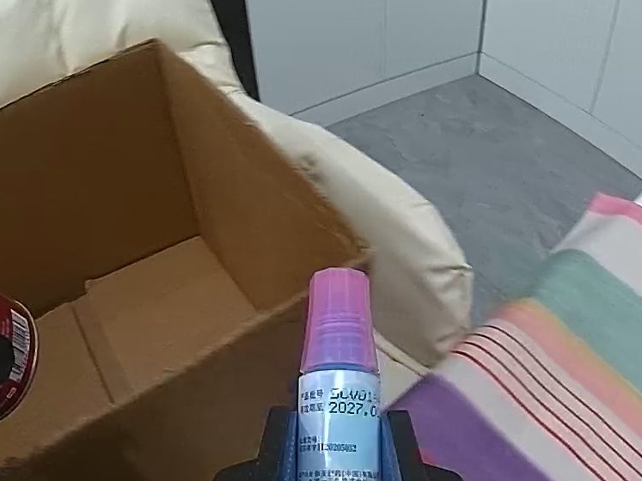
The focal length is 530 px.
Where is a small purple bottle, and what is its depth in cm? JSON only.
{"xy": [339, 381], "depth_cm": 11.7}
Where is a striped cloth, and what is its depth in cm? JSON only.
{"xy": [554, 416], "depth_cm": 34.5}
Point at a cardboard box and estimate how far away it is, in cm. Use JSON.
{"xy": [158, 241], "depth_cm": 49.3}
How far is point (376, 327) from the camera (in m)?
0.444
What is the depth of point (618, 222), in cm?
46.3
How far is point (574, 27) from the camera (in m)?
1.132
